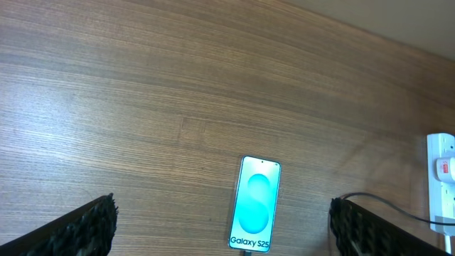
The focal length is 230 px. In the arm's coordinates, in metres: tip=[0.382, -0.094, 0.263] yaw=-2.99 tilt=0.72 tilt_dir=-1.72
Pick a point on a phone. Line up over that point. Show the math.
Phone: pixel (254, 206)
Where the gripper would land: (182, 188)
Offset right in the image ≈ 0.117 m
Offset up in the image ≈ -0.029 m
Image right, in the arm's axes = (cos(yaw), sin(yaw)) = (cos(-2.99), sin(-2.99)) = (-0.989, -0.151)
Image up, in the arm's axes = (-sin(yaw), cos(yaw)) = (0.151, -0.989)
Move = offset right × image right + offset up × image up = 0.117 × (-0.989, -0.151) + (-0.029) × (0.151, -0.989) = (-0.120, 0.011) m
Target = tip + move = (0.382, -0.094) + (-0.120, 0.011) = (0.262, -0.083) m
Length of the move = √((-0.120)² + 0.011²) = 0.121 m
Lined up before the move (within 0.02 m)? 0.121 ≥ 0.02, so no
